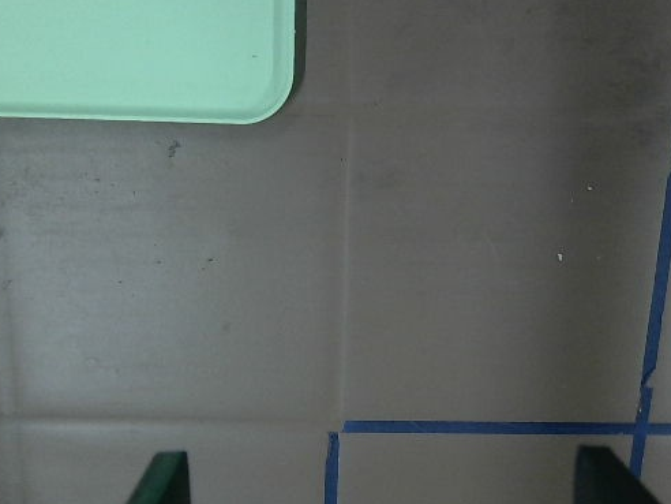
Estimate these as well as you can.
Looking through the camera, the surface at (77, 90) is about 42.0 cm away.
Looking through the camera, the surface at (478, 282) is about 45.6 cm away.
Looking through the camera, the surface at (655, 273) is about 45.7 cm away.
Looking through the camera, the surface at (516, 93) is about 42.8 cm away.
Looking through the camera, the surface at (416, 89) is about 42.6 cm away.
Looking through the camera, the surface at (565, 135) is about 43.5 cm away.
